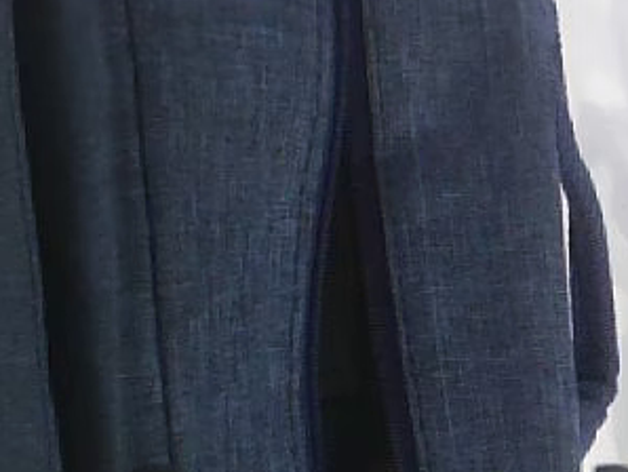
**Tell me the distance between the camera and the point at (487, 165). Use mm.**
236 millimeters

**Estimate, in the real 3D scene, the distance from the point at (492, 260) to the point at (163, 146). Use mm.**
88 millimeters

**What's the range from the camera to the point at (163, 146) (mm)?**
181 millimeters

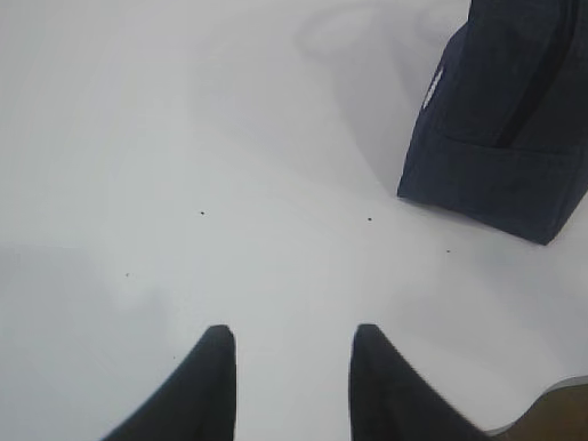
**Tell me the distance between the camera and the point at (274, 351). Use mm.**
386 millimeters

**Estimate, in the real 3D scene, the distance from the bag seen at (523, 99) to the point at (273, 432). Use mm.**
252 millimeters

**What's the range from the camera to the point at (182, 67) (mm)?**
566 millimeters

